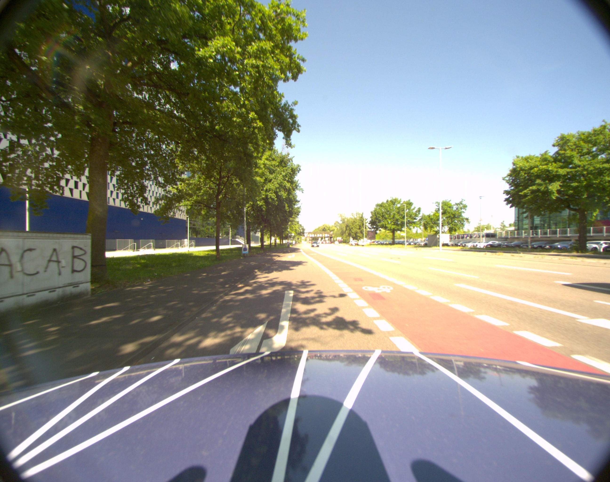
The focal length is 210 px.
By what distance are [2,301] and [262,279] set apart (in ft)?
22.4

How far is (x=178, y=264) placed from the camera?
13392 mm

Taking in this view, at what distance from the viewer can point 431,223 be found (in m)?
39.0

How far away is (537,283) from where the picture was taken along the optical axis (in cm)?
724

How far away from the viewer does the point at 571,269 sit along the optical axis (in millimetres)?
9917

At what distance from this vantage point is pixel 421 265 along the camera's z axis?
13.1m

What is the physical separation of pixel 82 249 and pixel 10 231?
701 inches

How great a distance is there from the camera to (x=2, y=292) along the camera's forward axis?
3808 millimetres

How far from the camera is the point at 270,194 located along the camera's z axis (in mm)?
22347

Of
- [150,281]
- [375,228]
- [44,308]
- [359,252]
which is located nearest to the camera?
[44,308]

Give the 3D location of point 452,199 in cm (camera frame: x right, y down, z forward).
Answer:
(2655, -799, 3891)

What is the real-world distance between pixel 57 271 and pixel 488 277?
43.5 ft

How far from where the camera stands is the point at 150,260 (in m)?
14.1

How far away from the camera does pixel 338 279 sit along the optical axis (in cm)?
925

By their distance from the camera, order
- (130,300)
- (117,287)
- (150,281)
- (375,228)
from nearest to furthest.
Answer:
1. (130,300)
2. (117,287)
3. (150,281)
4. (375,228)

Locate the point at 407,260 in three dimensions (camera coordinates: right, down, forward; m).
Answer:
(7.48, 1.27, 15.82)

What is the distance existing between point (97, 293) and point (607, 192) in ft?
113

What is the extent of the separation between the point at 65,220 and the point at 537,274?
31726 millimetres

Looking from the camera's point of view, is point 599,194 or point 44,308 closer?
point 44,308

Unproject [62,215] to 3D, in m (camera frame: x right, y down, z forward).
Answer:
(-20.54, -2.37, 18.02)

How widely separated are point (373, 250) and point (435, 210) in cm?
1882

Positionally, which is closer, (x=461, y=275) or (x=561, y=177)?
(x=461, y=275)

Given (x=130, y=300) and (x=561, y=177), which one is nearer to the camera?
(x=130, y=300)
